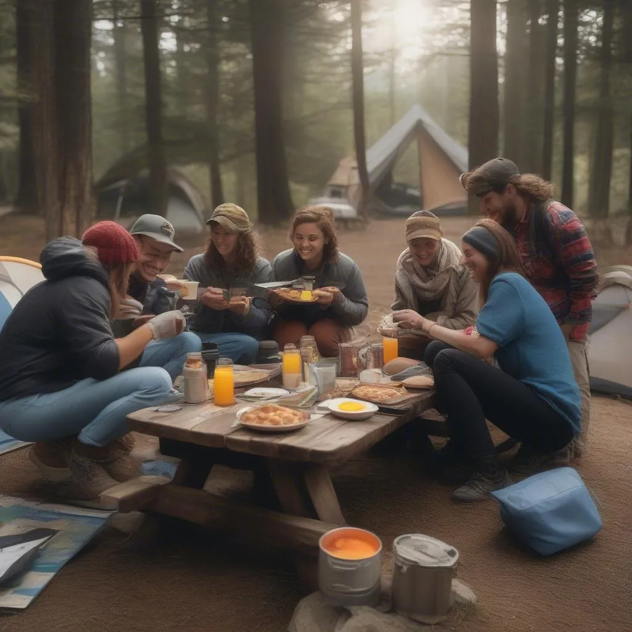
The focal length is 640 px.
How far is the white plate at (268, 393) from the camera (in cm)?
257.6
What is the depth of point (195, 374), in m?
2.488
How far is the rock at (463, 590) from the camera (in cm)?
199.7
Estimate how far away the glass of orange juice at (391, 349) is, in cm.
311.8
